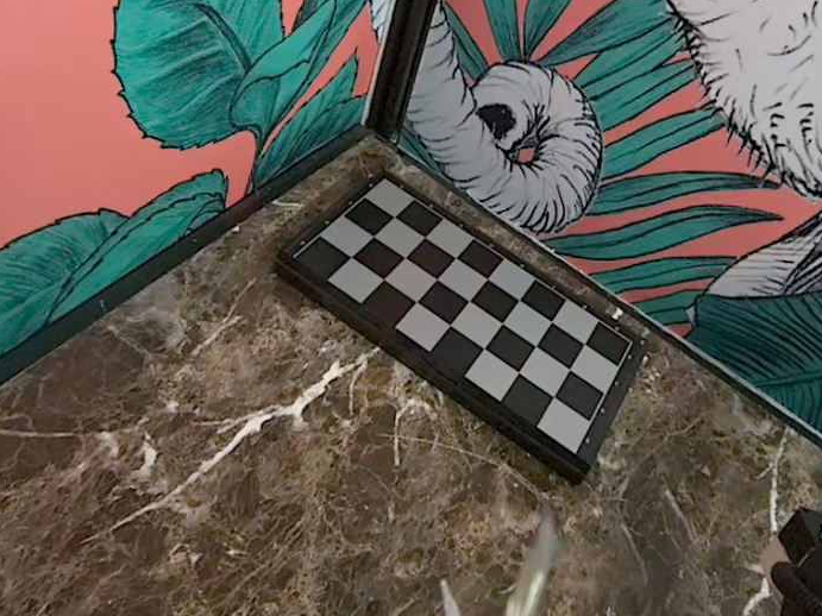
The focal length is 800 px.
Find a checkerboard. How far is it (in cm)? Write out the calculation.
Location: (509, 346)
Opposite edges: (334, 215), (614, 410)
Size in pixels = sqrt((614 - 334)^2 + (410 - 215)^2) = 341 px
True size ≈ 27.2 cm
Distance = focal length * true size / size in pixels = 800 * 27.2 / 341 = 63.8 cm
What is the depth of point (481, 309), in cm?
64.8
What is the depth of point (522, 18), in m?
0.741
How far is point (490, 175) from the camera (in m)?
0.842
